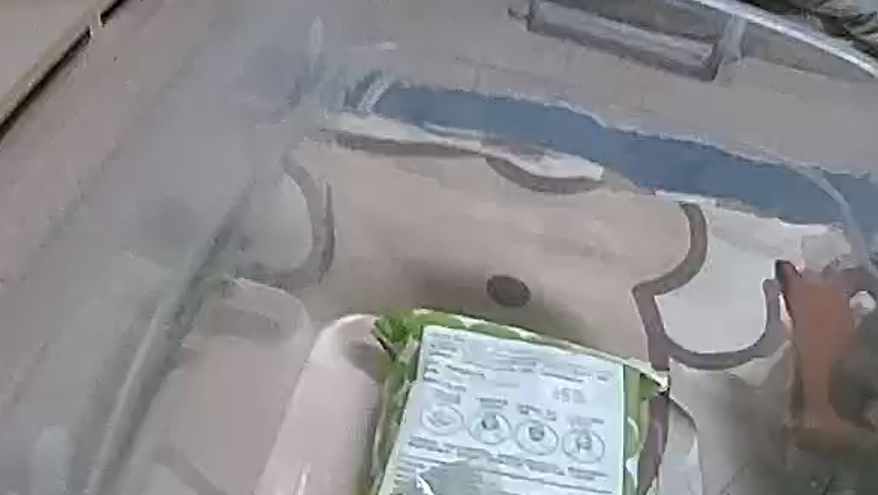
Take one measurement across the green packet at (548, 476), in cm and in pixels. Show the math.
Real span ≈ 10.9 cm
Edges: (370, 458), (647, 487)
Span in pixels = √((647 - 370)² + (487 - 458)²) = 279 px
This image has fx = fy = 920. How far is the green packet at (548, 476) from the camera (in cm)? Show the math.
Depth = focal length · real span / span in pixels = 920 · 10.9 / 279 = 35.9 cm
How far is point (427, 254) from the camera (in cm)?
51.1
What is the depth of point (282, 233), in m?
0.502
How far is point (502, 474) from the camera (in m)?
0.341
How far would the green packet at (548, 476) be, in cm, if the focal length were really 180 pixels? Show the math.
Depth = focal length · real span / span in pixels = 180 · 10.9 / 279 = 7.0 cm
